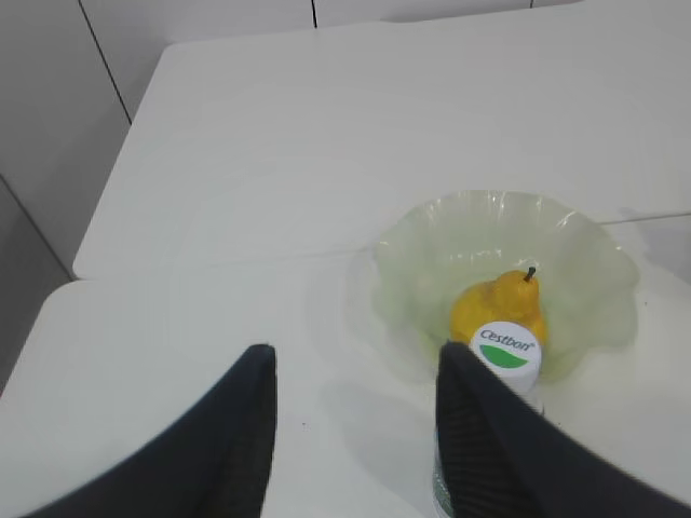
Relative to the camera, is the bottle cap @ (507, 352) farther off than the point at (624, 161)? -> No.
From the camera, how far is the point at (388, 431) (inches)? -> Approximately 16.2 inches.
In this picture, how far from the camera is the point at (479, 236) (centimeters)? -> Approximately 52.5 centimeters.
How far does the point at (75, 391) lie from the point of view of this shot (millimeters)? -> Approximately 465 millimeters.
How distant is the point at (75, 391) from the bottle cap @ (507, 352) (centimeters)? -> Approximately 38.7 centimeters.
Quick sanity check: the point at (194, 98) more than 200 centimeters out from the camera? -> No.
